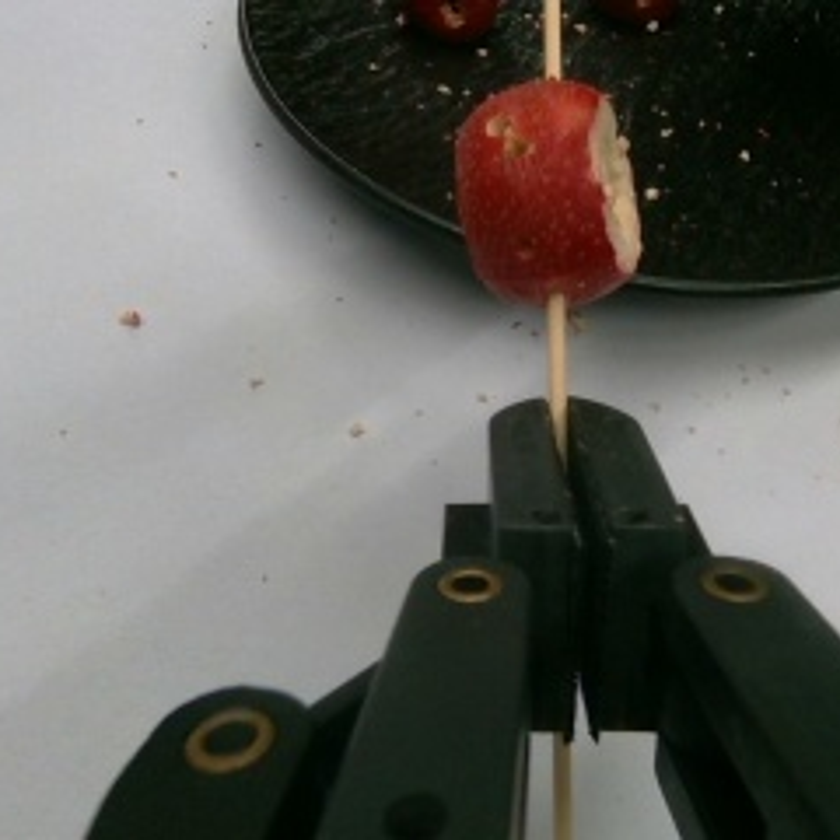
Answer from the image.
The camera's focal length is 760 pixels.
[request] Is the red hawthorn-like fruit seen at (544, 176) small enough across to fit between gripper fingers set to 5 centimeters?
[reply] Yes
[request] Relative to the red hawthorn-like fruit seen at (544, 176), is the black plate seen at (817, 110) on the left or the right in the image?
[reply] Right
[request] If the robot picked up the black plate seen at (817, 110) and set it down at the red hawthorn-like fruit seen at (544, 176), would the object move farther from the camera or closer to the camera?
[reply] Closer
